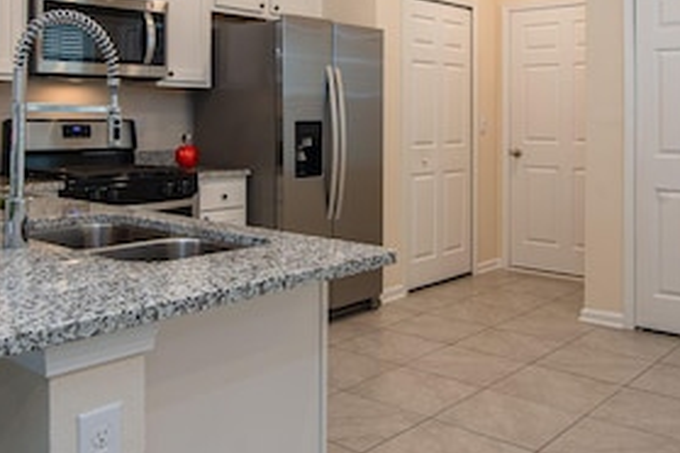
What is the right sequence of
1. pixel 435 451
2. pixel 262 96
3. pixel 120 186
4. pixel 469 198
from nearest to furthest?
1. pixel 435 451
2. pixel 120 186
3. pixel 262 96
4. pixel 469 198

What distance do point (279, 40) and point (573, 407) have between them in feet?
7.57

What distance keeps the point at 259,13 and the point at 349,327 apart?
198cm

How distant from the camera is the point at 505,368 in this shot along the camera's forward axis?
12.2 ft

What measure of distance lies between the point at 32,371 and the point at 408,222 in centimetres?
403

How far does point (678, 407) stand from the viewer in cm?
329

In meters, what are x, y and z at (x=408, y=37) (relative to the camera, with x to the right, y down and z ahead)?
(0.47, -1.31, 4.91)

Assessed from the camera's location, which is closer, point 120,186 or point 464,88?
point 120,186

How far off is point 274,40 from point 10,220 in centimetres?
260

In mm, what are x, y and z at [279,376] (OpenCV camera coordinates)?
(-136, 315, 1647)

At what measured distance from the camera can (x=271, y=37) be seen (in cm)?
395

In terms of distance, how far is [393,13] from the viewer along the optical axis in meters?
4.74

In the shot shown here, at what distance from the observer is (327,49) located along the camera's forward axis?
13.8ft

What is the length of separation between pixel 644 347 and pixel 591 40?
5.74 feet

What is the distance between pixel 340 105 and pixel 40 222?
259 cm

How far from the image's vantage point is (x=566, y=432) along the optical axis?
3.02m

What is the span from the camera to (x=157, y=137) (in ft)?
14.1

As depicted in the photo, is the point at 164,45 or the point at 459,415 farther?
the point at 164,45

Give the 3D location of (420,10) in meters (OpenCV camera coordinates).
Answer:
(0.56, -1.53, 5.00)

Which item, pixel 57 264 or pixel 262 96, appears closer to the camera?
pixel 57 264

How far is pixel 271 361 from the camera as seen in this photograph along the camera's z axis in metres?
1.63

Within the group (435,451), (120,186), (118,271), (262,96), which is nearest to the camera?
(118,271)

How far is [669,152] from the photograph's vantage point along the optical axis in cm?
418
